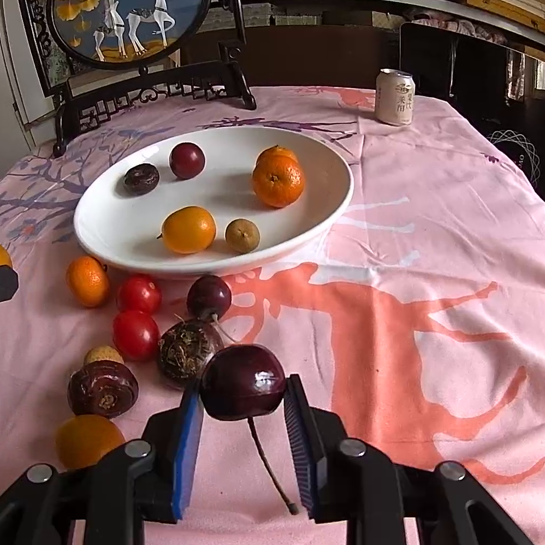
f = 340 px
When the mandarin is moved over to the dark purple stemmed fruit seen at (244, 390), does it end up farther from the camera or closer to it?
closer
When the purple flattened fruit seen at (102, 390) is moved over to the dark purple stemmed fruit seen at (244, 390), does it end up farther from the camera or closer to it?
closer
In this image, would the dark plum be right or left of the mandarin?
right
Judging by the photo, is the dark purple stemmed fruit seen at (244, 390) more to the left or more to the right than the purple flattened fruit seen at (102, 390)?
right
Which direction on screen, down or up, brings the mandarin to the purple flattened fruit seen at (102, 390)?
down
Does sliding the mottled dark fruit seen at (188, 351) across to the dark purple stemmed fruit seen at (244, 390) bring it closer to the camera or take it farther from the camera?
closer
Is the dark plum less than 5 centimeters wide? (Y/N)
Y
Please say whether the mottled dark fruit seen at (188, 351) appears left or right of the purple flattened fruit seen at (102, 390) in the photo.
right
